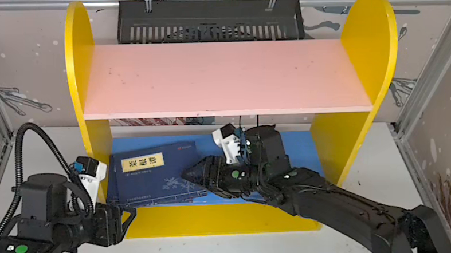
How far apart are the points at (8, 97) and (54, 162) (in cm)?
61.6
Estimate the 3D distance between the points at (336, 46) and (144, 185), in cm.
48.1
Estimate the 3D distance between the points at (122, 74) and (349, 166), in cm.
47.8
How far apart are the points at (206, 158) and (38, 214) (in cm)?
35.9
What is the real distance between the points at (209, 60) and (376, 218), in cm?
40.6
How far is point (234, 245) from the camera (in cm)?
98.4
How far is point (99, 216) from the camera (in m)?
0.683
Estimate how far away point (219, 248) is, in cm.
97.9
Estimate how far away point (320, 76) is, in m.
0.760
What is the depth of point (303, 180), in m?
0.706
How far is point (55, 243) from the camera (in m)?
0.590
